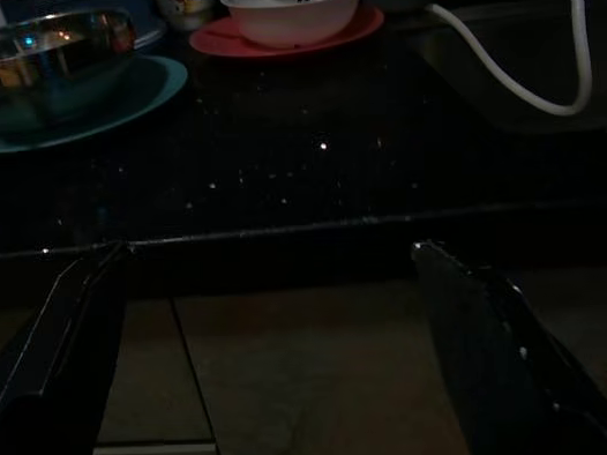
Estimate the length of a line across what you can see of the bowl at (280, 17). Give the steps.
Real size ~ 12.7 cm
Endpoints: (235, 24), (355, 8)
Size in the image = sqrt((355 - 235)**2 + (24 - 8)**2) = 121 px
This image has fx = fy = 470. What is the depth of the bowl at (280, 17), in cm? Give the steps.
Depth = focal length * real size / size in the image = 470 * 12.7 / 121 = 49.3 cm
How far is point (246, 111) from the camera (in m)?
0.39
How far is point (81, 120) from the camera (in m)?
0.40
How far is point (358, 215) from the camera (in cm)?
24.9
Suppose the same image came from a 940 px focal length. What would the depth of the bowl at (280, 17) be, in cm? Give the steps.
Depth = focal length * real size / size in the image = 940 * 12.7 / 121 = 98.7 cm
